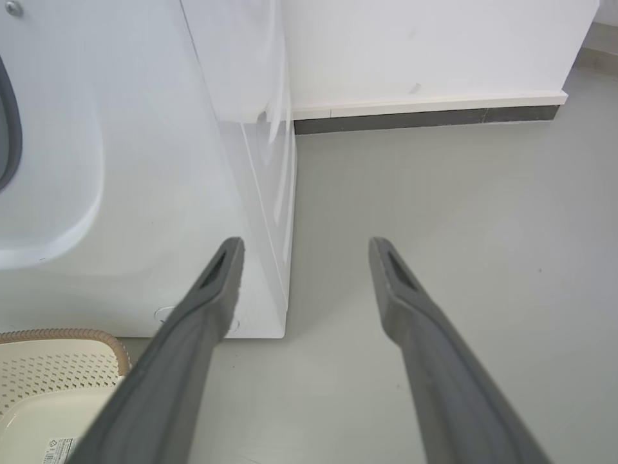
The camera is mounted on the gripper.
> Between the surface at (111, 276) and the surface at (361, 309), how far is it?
Around 37.0 cm.
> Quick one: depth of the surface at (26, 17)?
Around 16.8 cm.
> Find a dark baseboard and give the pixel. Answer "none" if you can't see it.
(425, 118)
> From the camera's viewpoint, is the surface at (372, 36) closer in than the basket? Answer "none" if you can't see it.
No.
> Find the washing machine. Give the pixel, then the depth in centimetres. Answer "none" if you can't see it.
(147, 160), 22.3 cm
